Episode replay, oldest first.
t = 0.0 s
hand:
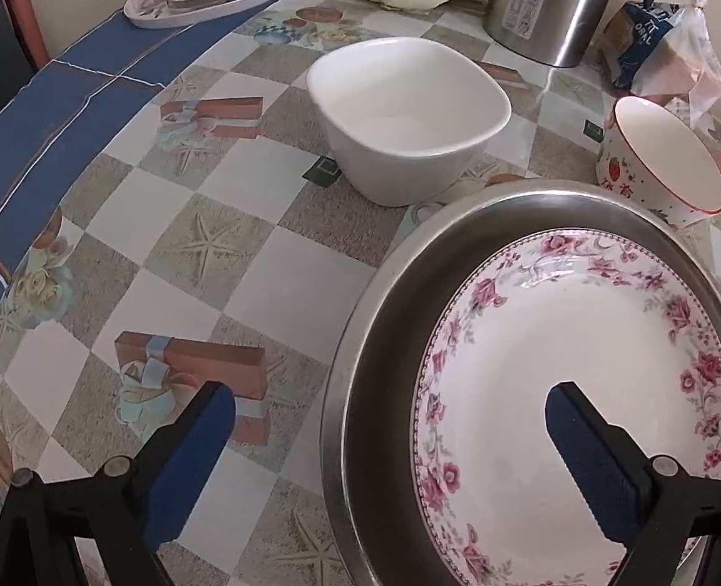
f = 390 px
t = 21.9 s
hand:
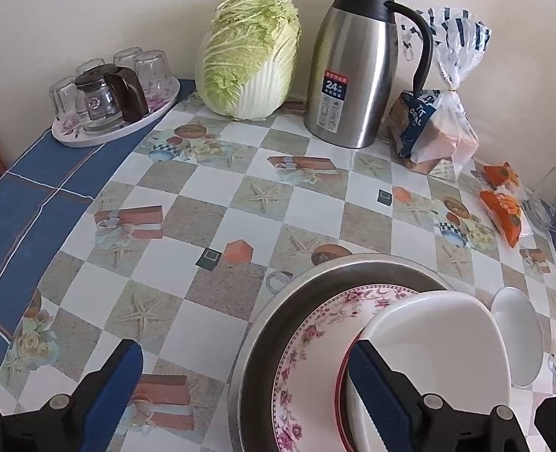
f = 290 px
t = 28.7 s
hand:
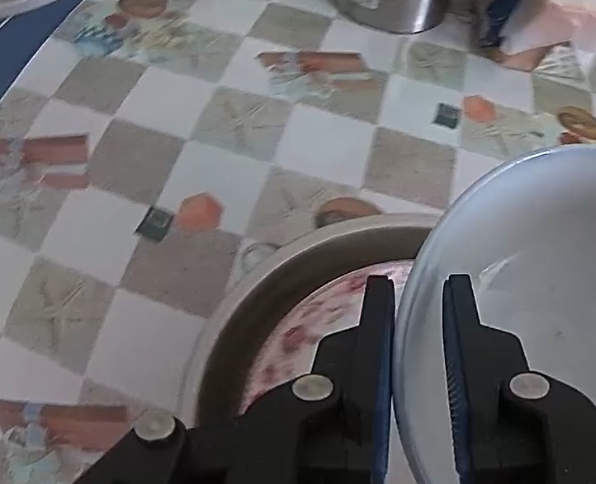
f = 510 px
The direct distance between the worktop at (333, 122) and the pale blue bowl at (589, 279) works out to 0.271 metres.
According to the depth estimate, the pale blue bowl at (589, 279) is 0.139 metres from the camera.
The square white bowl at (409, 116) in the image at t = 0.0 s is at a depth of 0.258 metres.
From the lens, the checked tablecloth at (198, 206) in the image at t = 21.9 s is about 0.329 metres away.
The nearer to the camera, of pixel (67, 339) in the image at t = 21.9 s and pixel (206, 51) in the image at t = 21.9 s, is pixel (67, 339) in the image at t = 21.9 s.
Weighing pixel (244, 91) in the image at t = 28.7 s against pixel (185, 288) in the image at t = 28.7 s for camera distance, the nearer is pixel (185, 288) in the image at t = 28.7 s.
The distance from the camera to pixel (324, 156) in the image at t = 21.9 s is 0.410 metres.
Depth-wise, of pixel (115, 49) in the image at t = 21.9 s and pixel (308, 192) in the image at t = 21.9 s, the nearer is pixel (308, 192) in the image at t = 21.9 s.
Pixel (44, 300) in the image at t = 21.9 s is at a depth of 0.232 metres.
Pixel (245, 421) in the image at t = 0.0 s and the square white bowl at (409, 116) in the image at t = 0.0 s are 0.227 metres apart.
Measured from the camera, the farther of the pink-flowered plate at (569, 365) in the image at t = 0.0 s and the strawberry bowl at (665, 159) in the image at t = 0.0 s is the strawberry bowl.
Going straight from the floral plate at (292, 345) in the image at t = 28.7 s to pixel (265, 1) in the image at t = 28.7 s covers 0.345 metres.
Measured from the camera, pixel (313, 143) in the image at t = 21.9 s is 0.430 metres away.
